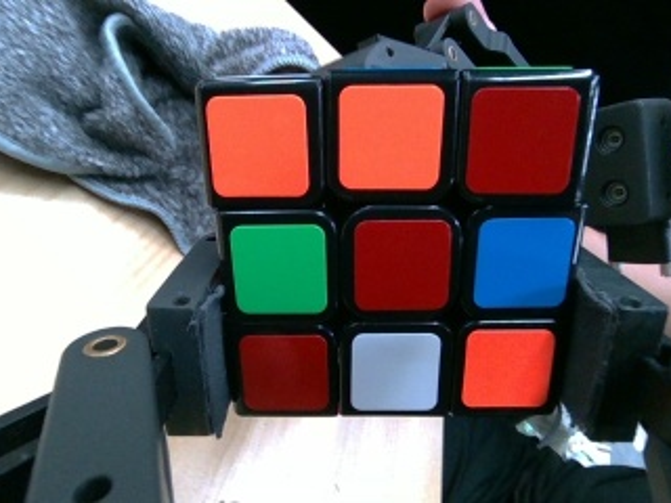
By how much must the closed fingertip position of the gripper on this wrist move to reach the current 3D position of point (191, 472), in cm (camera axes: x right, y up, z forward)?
(-5.9, -6.9, 4.3)

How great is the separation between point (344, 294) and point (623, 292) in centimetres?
4.6

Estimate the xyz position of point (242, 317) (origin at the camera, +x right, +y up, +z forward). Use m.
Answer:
(-0.017, -0.012, 0.085)

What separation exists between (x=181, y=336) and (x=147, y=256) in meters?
0.131

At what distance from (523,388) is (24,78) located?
0.615 ft

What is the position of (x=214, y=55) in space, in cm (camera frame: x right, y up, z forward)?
(-5.8, 9.4, 21.8)

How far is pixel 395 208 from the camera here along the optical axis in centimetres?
7.7

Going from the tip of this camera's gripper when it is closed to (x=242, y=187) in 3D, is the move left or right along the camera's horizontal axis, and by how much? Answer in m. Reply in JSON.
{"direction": "left", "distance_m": 0.025}

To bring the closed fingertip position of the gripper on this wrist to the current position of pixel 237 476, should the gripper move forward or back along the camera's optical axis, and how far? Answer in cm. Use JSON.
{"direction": "forward", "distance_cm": 5.3}

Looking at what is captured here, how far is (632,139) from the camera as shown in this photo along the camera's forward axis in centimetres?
14.7

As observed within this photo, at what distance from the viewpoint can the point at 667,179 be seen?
0.488ft

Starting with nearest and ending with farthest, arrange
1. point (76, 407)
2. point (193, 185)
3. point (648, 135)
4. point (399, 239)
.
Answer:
point (76, 407) < point (399, 239) < point (648, 135) < point (193, 185)

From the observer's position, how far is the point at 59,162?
173mm

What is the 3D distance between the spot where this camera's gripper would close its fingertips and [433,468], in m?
0.169

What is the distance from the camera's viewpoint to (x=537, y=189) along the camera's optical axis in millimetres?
74

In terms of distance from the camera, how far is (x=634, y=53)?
40.44 inches

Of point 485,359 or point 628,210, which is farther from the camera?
point 628,210

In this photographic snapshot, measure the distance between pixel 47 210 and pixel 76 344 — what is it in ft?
0.420

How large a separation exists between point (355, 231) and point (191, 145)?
0.558 ft

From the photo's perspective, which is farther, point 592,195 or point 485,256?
point 592,195

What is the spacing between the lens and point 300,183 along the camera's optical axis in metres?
0.076

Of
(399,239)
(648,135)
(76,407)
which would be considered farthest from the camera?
(648,135)

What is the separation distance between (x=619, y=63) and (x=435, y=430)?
3.719 ft

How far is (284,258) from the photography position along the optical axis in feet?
0.264

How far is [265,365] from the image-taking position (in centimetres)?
8.6

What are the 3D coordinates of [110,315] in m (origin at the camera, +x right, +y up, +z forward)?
(-0.083, -0.024, 0.167)

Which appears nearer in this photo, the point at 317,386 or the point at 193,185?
the point at 317,386
